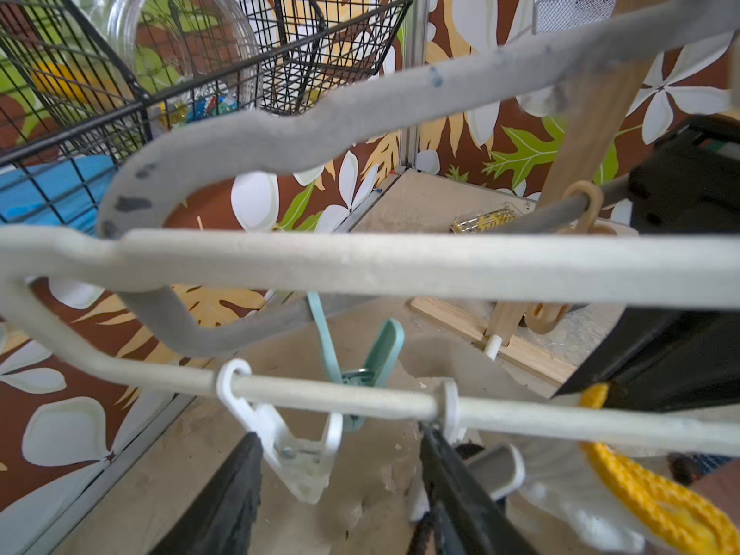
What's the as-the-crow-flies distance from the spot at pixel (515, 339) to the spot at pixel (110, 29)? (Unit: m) The distance is about 0.45 meters.
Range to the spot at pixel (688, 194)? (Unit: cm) 11 centimeters.
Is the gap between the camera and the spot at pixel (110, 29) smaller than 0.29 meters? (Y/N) Y
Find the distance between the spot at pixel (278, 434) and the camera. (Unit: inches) That's 4 inches.
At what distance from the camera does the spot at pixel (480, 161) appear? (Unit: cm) Maybe 68 centimeters.
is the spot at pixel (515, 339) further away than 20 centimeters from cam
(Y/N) Y
